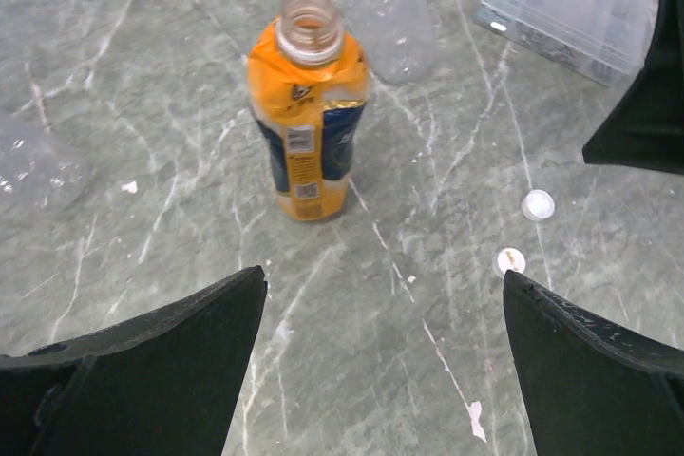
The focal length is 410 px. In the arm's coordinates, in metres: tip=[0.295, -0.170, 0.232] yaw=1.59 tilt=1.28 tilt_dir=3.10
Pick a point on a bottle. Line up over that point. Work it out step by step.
Bottle: at (307, 62)
Where the gripper would land: (339, 345)
Gap right in the image ≈ -0.038 m
Gap up in the image ≈ 0.110 m
Image right, in the arm's axes = (cos(yaw), sin(yaw)) = (cos(1.59), sin(1.59)) = (-0.019, 1.000)
Image up, in the arm's axes = (-sin(yaw), cos(yaw)) = (-1.000, -0.019)
Move = gap right × image right + gap up × image up = -0.038 × (-0.019, 1.000) + 0.110 × (-1.000, -0.019) = (-0.109, -0.040) m
Target = tip + move = (0.295, -0.170) + (-0.109, -0.040) = (0.186, -0.210) m
Length of the move = √((-0.109)² + (-0.040)²) = 0.116 m
Already lined up (within 0.02 m)? 0.116 ≥ 0.02, so no
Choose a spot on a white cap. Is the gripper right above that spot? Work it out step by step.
White cap: at (536, 204)
Where the gripper would land: (339, 345)
Gap right in the image ≈ 0.188 m
Gap up in the image ≈ 0.142 m
Image right, in the arm's axes = (cos(yaw), sin(yaw)) = (cos(1.59), sin(1.59)) = (-0.019, 1.000)
Image up, in the arm's axes = (-sin(yaw), cos(yaw)) = (-1.000, -0.019)
Move = gap right × image right + gap up × image up = 0.188 × (-0.019, 1.000) + 0.142 × (-1.000, -0.019) = (-0.146, 0.185) m
Target = tip + move = (0.295, -0.170) + (-0.146, 0.185) = (0.149, 0.015) m
Length of the move = √((-0.146)² + 0.185²) = 0.236 m
Lined up (within 0.02 m)? 0.236 ≥ 0.02, so no
